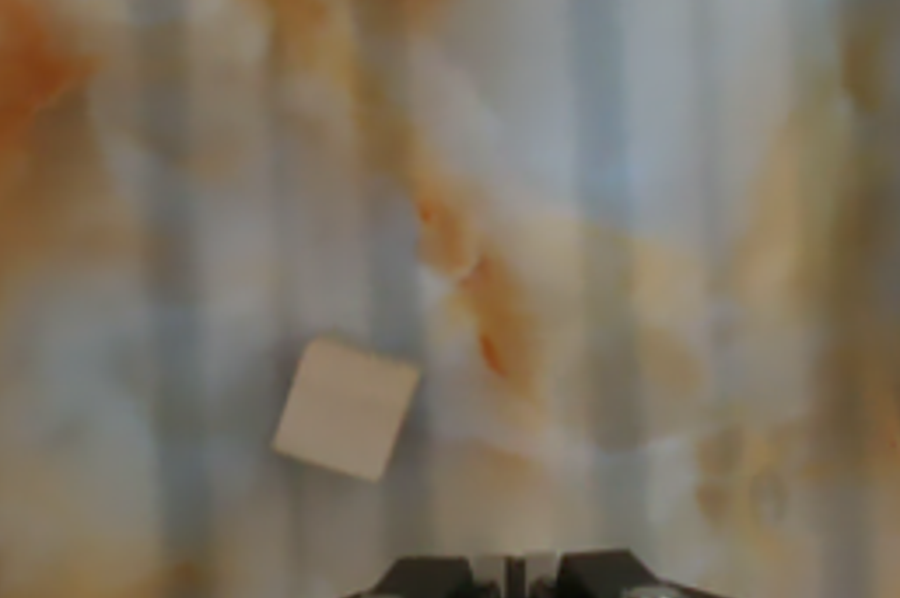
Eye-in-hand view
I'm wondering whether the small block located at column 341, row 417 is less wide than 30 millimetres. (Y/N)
Y.
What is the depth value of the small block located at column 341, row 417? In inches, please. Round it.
It's roughly 11 inches from the lens.
